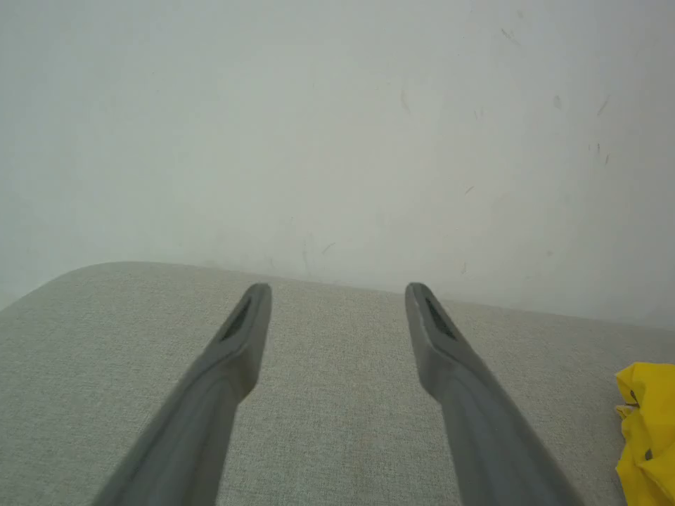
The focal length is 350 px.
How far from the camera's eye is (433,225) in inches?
20.92

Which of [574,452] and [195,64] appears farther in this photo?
[195,64]

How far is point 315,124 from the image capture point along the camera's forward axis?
1.575 feet

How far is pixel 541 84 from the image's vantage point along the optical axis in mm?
428

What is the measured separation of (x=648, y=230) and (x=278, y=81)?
593 millimetres

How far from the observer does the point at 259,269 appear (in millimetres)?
595

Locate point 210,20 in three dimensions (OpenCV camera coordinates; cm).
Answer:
(-16.2, -29.8, 43.4)

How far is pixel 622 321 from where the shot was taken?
57.8 cm

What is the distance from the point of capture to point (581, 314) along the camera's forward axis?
1.901 ft

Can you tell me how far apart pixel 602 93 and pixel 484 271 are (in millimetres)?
295

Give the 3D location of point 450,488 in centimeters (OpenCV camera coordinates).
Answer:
(6.9, 14.4, 20.9)

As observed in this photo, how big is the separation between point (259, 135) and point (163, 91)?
5.60 inches

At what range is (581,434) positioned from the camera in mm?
249

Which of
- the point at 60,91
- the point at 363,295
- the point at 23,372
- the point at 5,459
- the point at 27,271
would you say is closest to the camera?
the point at 5,459

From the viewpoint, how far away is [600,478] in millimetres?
218

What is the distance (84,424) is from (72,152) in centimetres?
46.6

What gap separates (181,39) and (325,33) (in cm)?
19.1

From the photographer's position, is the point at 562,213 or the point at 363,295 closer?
the point at 363,295

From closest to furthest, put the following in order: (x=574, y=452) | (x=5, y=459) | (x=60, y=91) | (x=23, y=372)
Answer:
(x=5, y=459)
(x=574, y=452)
(x=23, y=372)
(x=60, y=91)

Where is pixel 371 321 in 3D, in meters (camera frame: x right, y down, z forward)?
(0.035, 0.072, 0.364)

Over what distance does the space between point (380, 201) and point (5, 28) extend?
1.880ft

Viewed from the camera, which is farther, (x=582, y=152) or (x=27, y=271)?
(x=27, y=271)

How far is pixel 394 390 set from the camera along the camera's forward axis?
27.5cm
